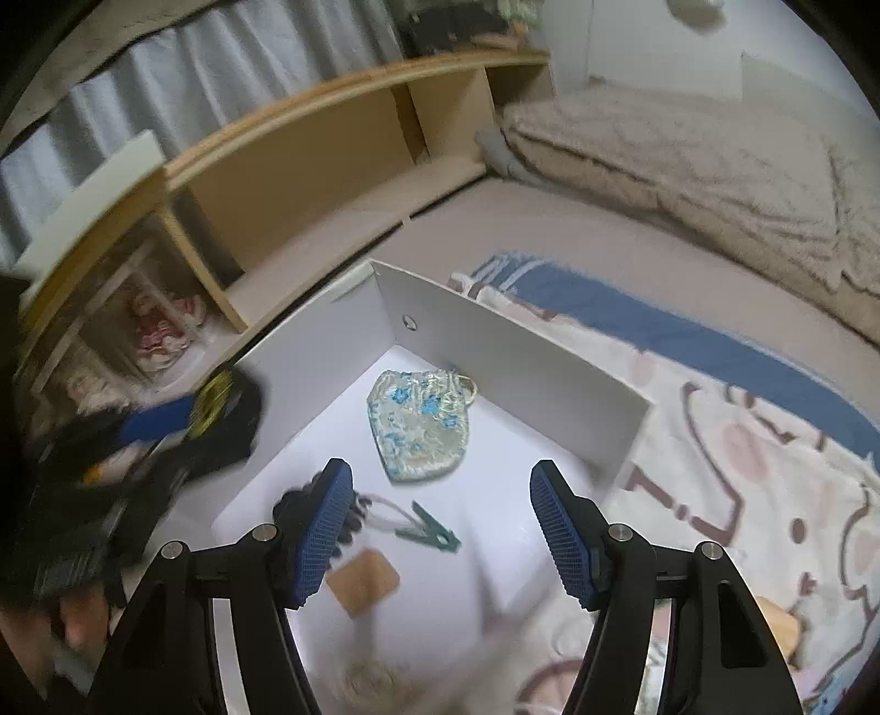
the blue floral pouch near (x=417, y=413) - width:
9 cm.
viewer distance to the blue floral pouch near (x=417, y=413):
32 cm.
